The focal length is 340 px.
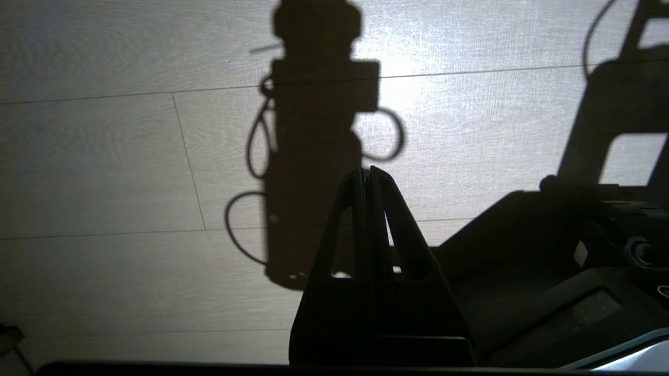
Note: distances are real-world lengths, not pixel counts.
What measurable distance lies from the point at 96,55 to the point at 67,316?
45.5 cm

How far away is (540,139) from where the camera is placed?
1.402ft

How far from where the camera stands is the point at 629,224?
36.5 centimetres

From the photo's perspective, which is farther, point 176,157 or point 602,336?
point 176,157

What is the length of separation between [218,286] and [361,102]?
1.171 feet

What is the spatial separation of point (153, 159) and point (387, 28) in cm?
34.0

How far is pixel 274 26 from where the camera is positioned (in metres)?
0.387

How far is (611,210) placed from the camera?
1.272ft

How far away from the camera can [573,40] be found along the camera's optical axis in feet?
1.256

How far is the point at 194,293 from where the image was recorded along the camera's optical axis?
0.545 meters

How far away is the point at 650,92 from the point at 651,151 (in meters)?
0.077

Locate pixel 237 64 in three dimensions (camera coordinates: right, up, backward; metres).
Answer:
(-0.116, 0.149, -0.404)

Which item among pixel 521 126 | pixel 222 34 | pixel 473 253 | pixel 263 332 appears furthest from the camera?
pixel 263 332

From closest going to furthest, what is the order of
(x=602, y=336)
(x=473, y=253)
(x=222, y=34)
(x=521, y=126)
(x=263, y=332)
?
(x=602, y=336), (x=222, y=34), (x=521, y=126), (x=473, y=253), (x=263, y=332)

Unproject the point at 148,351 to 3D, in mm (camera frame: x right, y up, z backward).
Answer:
(-336, -292, -609)

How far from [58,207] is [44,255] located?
0.101 metres

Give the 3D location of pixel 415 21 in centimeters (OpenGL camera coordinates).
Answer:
(8.9, 18.9, -38.1)

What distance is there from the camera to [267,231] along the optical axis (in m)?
0.491

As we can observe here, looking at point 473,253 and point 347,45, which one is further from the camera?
point 473,253

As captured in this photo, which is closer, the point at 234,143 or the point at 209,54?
the point at 209,54

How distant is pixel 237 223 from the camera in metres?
0.489

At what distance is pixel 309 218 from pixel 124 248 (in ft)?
0.959

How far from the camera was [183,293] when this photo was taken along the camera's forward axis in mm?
546
